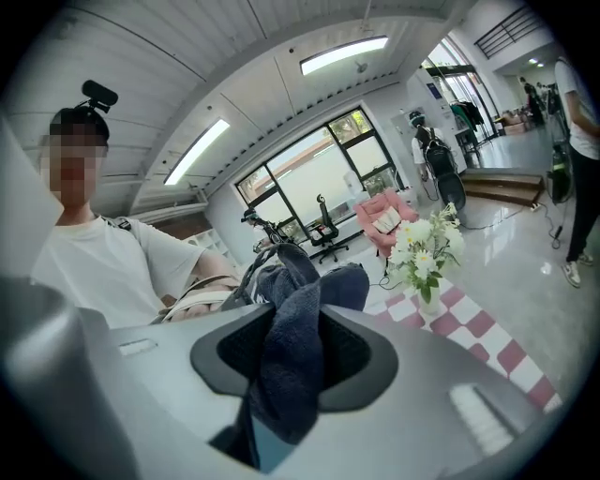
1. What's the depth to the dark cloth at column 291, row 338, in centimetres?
7.5
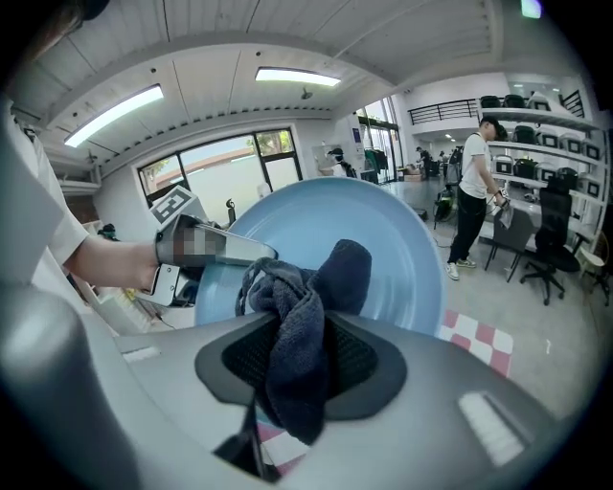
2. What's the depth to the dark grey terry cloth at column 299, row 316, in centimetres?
8.6
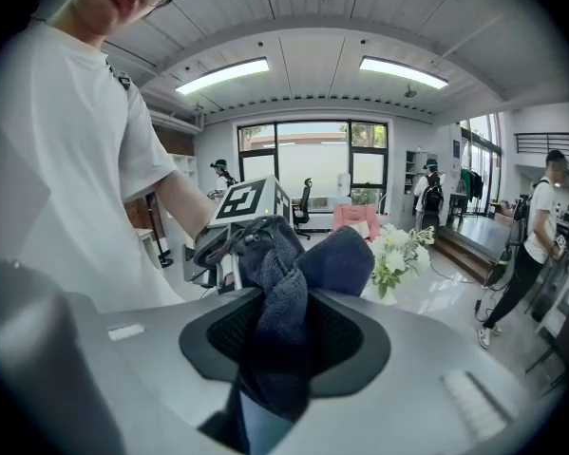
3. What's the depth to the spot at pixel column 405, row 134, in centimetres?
225.1
